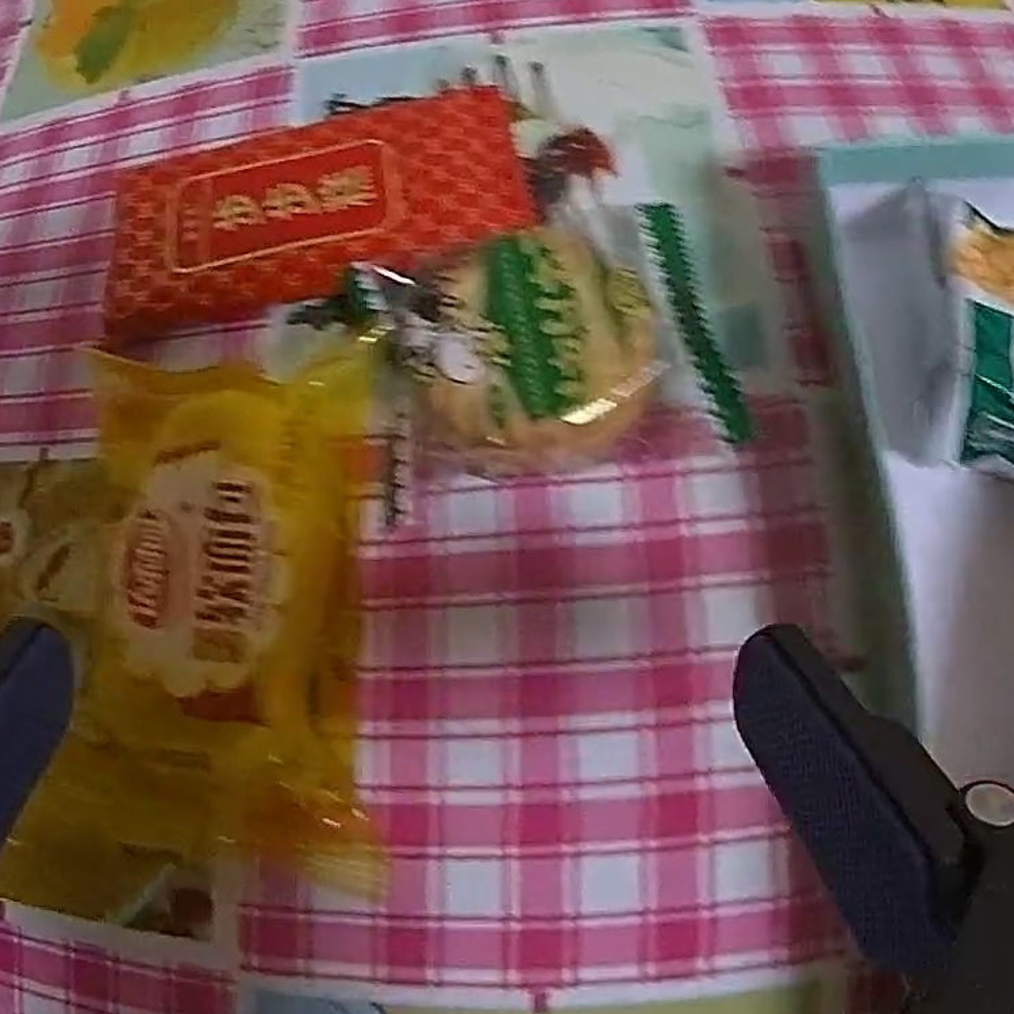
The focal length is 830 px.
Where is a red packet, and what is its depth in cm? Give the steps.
Position in the image: (322, 219)
Opposite edges: (110, 263), (520, 154)
Size in the image = √((520 - 110)² + (263 - 154)²) = 424 px
Real size ≈ 11.2 cm
Depth = focal length · real size / size in the image = 830 · 11.2 / 424 = 21.9 cm
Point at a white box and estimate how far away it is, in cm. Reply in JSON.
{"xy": [897, 327], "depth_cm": 14.9}
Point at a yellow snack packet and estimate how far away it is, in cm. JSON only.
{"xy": [221, 571], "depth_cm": 13.3}
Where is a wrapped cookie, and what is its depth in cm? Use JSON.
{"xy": [538, 354], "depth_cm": 16.4}
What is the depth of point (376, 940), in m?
0.138
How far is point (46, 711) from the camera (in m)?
0.095
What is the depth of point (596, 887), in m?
0.135
